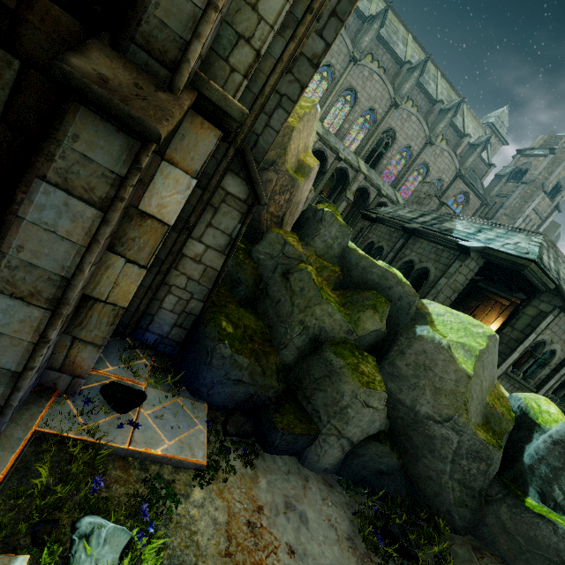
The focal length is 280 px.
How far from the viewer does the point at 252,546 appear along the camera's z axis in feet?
12.4

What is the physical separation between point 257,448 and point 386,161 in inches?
1301

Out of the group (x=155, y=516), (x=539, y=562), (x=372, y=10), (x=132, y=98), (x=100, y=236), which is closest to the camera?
(x=132, y=98)

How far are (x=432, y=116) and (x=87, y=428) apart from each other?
41.6 metres

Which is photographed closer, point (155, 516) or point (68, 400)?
point (155, 516)

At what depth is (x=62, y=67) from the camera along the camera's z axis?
6.76ft

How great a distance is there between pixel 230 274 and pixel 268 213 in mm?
2255

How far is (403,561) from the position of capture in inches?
182

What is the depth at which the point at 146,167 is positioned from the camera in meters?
3.01

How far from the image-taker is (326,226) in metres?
7.22

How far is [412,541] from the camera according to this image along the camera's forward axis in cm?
506

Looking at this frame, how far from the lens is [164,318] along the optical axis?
5.61 m

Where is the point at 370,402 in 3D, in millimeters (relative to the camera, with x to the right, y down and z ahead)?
(1651, 2248, 5309)

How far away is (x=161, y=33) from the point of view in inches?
97.2

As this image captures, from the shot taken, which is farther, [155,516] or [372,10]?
[372,10]

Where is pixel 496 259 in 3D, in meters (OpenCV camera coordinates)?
(8.41, -0.88, 11.09)

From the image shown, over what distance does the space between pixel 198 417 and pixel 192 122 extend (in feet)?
14.5

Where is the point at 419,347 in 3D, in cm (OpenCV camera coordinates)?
(313, 148, 645)

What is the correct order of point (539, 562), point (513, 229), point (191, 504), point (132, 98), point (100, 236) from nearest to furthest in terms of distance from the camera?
point (132, 98) < point (100, 236) < point (191, 504) < point (539, 562) < point (513, 229)

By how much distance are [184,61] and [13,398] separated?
3.58 meters

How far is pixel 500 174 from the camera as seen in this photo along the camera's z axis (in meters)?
35.5

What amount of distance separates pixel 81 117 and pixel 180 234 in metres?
2.65

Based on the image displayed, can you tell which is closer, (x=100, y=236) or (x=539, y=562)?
(x=100, y=236)
